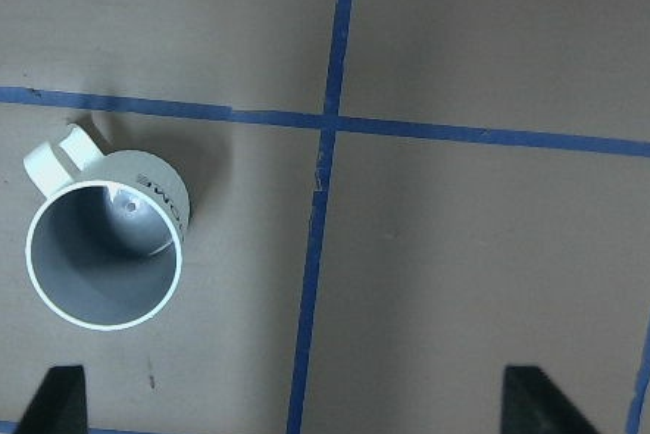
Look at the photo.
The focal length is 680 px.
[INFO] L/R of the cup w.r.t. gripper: Left.
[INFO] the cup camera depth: 45.5 cm.
